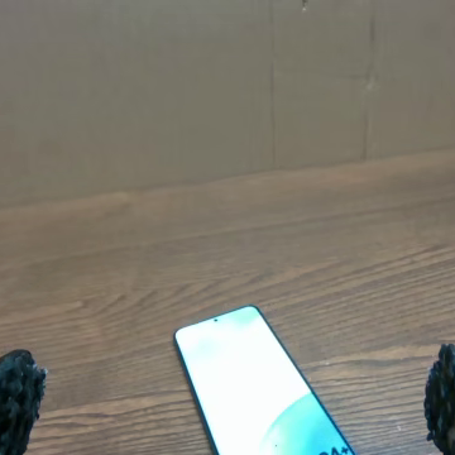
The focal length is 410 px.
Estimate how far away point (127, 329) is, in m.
0.35
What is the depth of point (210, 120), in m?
0.59
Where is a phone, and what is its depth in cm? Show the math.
Pixel: (262, 411)
Edge pixels: (201, 415), (304, 377)
Apparent size = sqrt((304 - 201)^2 + (415 - 377)^2) = 110 px
True size ≈ 7.5 cm
Distance = focal length * true size / apparent size = 410 * 7.5 / 110 = 28.0 cm
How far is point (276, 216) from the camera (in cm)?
51.1
